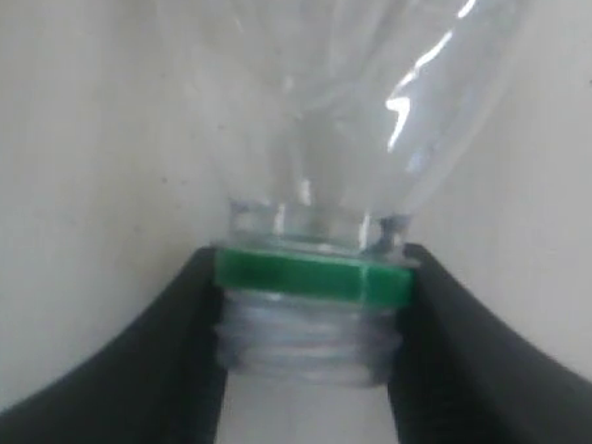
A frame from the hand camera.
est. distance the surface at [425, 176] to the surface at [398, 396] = 4.5 centimetres
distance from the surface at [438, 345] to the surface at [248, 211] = 5.0 centimetres
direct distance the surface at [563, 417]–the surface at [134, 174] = 8.9 centimetres
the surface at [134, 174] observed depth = 12.9 centimetres
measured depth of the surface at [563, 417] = 7.0 centimetres
